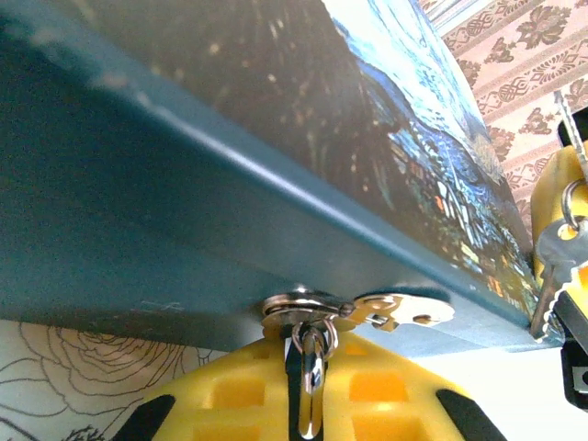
distance from camera to the hasp near [386, 310]: 6.0 cm
depth to the point at [28, 321]: 7.1 cm
the point at [33, 319] vs the point at [324, 150] nearer camera: The point at [324, 150]
camera-to-point at [280, 372] distance: 7.1 cm
the point at [100, 353] z distance from camera: 7.9 cm
the point at [513, 284] range from camera: 7.8 cm
the point at [206, 319] depth from viewpoint: 7.4 cm
